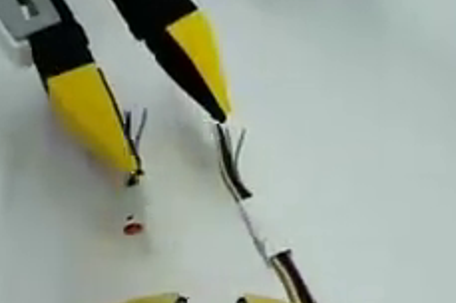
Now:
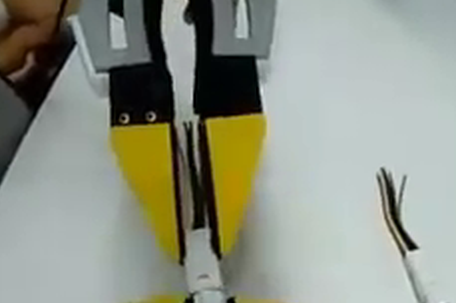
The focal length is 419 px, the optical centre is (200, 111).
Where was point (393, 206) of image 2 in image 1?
[228, 159]
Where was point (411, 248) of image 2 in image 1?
[245, 196]
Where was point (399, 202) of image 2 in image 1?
[236, 155]
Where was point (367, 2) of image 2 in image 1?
out of view
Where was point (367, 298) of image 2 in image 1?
[201, 248]
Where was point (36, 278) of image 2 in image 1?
out of view
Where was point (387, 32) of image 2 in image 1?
[240, 4]
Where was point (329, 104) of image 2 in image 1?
hidden
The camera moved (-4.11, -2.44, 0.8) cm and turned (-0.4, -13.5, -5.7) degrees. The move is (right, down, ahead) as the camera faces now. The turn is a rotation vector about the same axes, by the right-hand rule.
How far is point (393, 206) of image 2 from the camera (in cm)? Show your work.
In image 1: (228, 159)
Lens distortion: too large to triangulate
Depth by eye ≈ 21.3 cm
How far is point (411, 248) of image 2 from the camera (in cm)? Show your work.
In image 1: (245, 196)
Lens distortion: too large to triangulate
Depth by eye ≈ 18.6 cm
